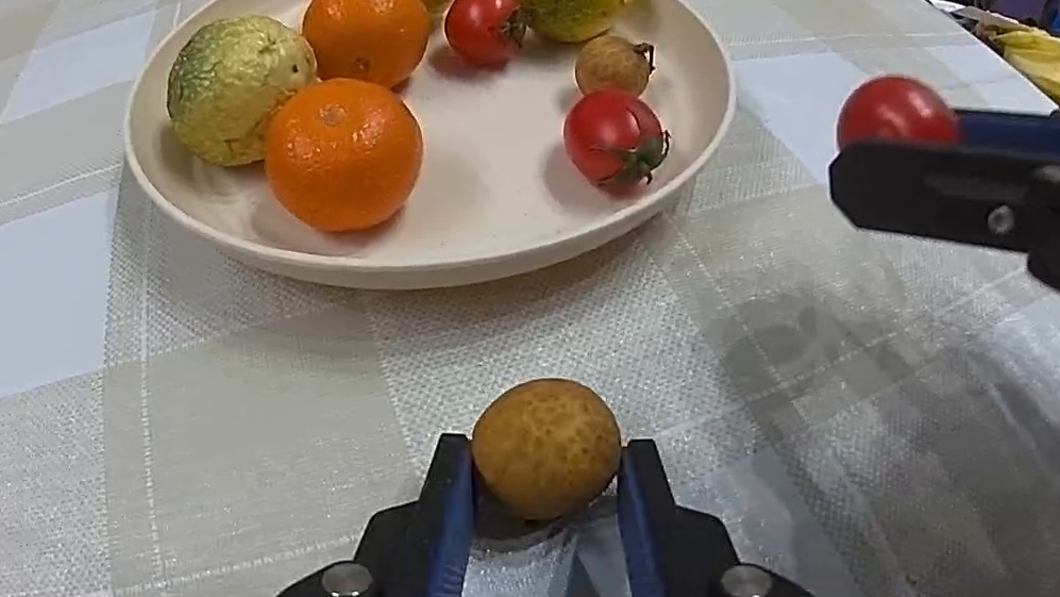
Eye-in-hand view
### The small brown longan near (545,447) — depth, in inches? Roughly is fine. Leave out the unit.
4

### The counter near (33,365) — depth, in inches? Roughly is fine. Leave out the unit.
5

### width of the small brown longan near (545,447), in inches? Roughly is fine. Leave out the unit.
1

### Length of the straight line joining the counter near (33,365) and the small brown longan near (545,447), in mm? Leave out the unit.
143

